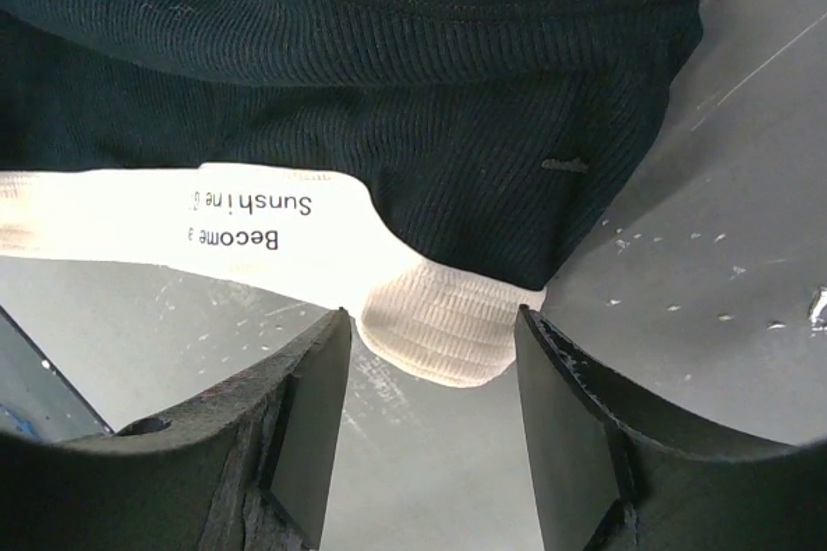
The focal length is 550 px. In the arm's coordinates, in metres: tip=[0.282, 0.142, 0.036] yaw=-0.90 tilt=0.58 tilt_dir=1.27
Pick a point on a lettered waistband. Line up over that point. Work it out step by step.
Lettered waistband: pixel (433, 313)
Spot straight below the gripper: (437, 314)
Gap right in the image ≈ -0.001 m
Gap up in the image ≈ 0.001 m
Image right, in the arm's axes = (cos(yaw), sin(yaw)) = (cos(-0.90), sin(-0.90)) = (0.622, -0.783)
Image up, in the arm's axes = (-sin(yaw), cos(yaw)) = (0.783, 0.622)
Move = gap right × image right + gap up × image up = -0.001 × (0.622, -0.783) + 0.001 × (0.783, 0.622) = (0.000, 0.001) m
New position = tip + move = (0.282, 0.142) + (0.000, 0.001) = (0.282, 0.143) m
Distance to move = √(0.000² + 0.001²) = 0.001 m
Lined up before the move (within 0.02 m)? 0.001 < 0.02, so yes
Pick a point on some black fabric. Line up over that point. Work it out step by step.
Black fabric: pixel (391, 76)
Spot straight below the gripper: (437, 314)
Gap right in the image ≈ -0.012 m
Gap up in the image ≈ 0.064 m
Image right, in the arm's axes = (cos(yaw), sin(yaw)) = (cos(-0.90), sin(-0.90)) = (0.622, -0.783)
Image up, in the arm's axes = (-sin(yaw), cos(yaw)) = (0.783, 0.622)
Move = gap right × image right + gap up × image up = -0.012 × (0.622, -0.783) + 0.064 × (0.783, 0.622) = (0.043, 0.049) m
New position = tip + move = (0.282, 0.142) + (0.043, 0.049) = (0.325, 0.191) m
Distance to move = √(0.043² + 0.049²) = 0.065 m
Lined up before the move (within 0.02 m)? 0.065 ≥ 0.02, so no
